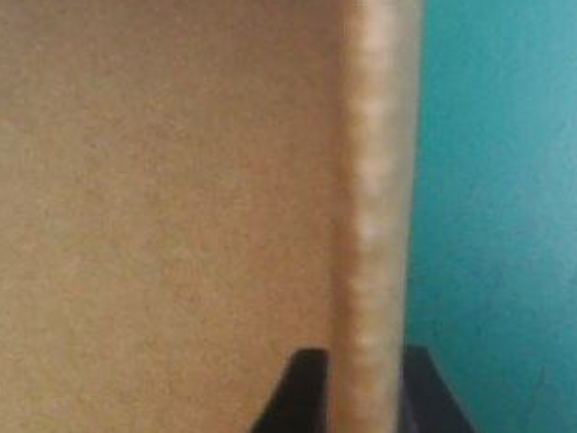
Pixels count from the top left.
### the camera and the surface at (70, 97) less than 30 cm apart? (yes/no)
Yes

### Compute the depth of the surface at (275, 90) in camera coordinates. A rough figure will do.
The range from the camera to the surface at (275, 90) is 16 cm.

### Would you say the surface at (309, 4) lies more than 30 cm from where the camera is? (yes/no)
No

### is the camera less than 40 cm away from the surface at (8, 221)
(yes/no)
Yes

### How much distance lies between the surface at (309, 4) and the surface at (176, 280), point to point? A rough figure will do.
Going straight from the surface at (309, 4) to the surface at (176, 280) covers 6 cm.

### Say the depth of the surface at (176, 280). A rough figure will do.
The camera sees the surface at (176, 280) at a depth of 17 cm.

